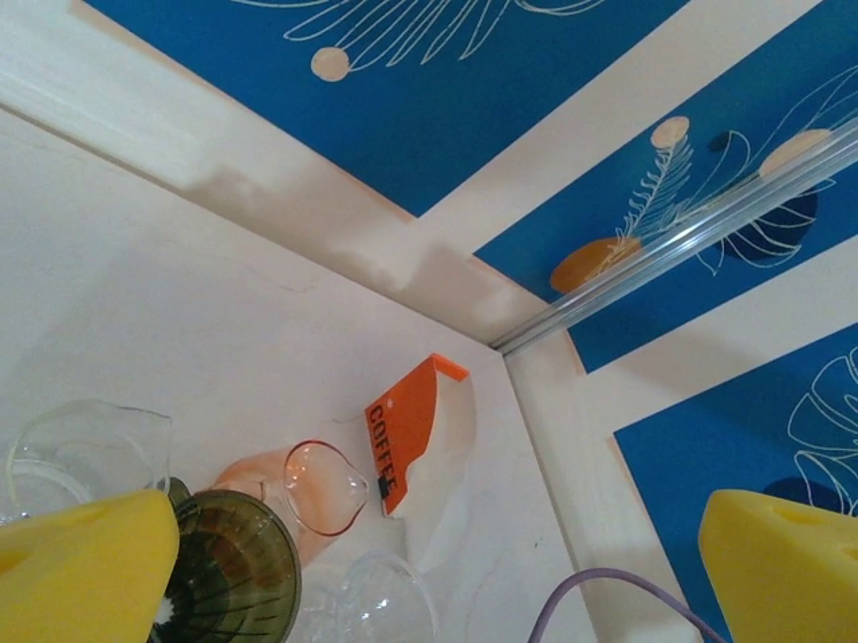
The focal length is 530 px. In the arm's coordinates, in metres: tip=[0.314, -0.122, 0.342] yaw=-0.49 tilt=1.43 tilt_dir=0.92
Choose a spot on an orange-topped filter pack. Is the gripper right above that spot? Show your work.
Orange-topped filter pack: pixel (416, 436)
Where the gripper would land: below the picture
Gap right in the picture ~ 0.234 m
Gap up in the picture ~ 0.298 m
Picture right, in the arm's axes = (cos(yaw), sin(yaw)) = (cos(-0.49), sin(-0.49)) = (0.882, -0.471)
Picture up, in the arm's axes = (-sin(yaw), cos(yaw)) = (0.471, 0.882)
Move = gap right * picture right + gap up * picture up = 0.234 * (0.882, -0.471) + 0.298 * (0.471, 0.882) = (0.347, 0.153) m
New position = tip + move = (0.314, -0.122) + (0.347, 0.153) = (0.661, 0.031) m
Length of the move = sqrt(0.347**2 + 0.153**2) = 0.379 m
Lined up (within 0.02 m)? 0.379 >= 0.02, so no
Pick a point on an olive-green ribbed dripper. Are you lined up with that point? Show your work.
Olive-green ribbed dripper: pixel (235, 569)
Where the gripper would land: below the picture
Gap right in the picture ~ 0.096 m
Gap up in the picture ~ 0.116 m
Picture right, in the arm's axes = (cos(yaw), sin(yaw)) = (cos(-0.49), sin(-0.49)) = (0.882, -0.471)
Picture up, in the arm's axes = (-sin(yaw), cos(yaw)) = (0.471, 0.882)
Move = gap right * picture right + gap up * picture up = 0.096 * (0.882, -0.471) + 0.116 * (0.471, 0.882) = (0.139, 0.057) m
New position = tip + move = (0.314, -0.122) + (0.139, 0.057) = (0.453, -0.065) m
Length of the move = sqrt(0.139**2 + 0.057**2) = 0.150 m
Lined up (within 0.02 m)? 0.150 >= 0.02, so no
